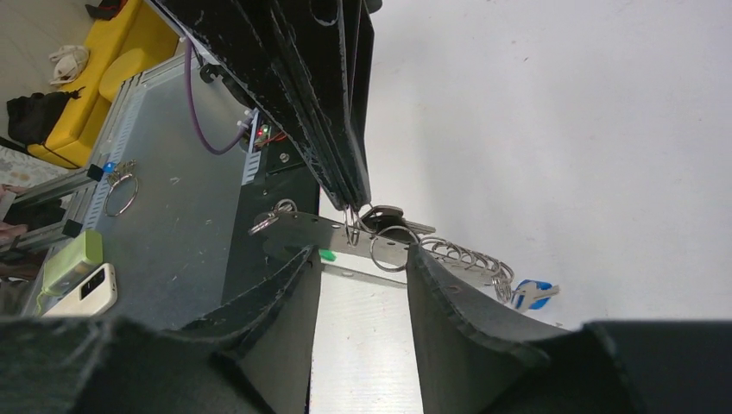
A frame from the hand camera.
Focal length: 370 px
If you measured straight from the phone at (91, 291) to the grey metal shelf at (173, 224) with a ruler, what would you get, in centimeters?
The real-world distance between the phone at (91, 291) and the grey metal shelf at (173, 224) is approximately 16.0 cm.
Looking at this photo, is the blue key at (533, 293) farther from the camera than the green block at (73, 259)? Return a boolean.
False
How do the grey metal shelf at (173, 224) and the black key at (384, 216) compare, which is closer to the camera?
Out of the grey metal shelf at (173, 224) and the black key at (384, 216), closest to the camera is the black key.
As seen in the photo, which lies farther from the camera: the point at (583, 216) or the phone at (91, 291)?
Of the point at (583, 216) and the phone at (91, 291), the one farther from the camera is the phone at (91, 291).
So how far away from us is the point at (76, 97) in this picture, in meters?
The depth of the point at (76, 97) is 2.099 m.
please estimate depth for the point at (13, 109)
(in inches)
The distance between the lens and the point at (13, 109) is 81.2 in.
